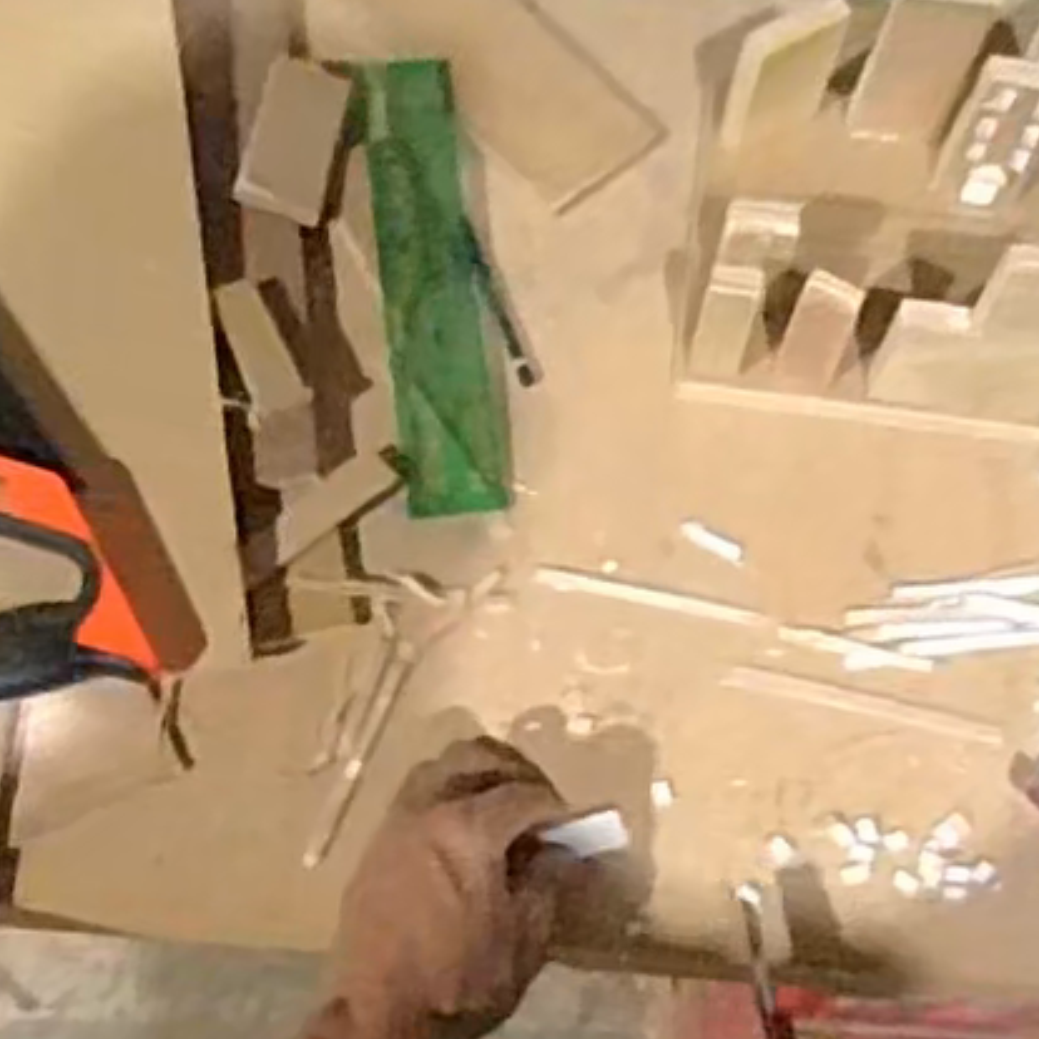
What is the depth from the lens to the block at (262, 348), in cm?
68.6
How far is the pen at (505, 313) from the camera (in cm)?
72.2
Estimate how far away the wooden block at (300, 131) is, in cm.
73.7
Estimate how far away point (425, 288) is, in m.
0.72
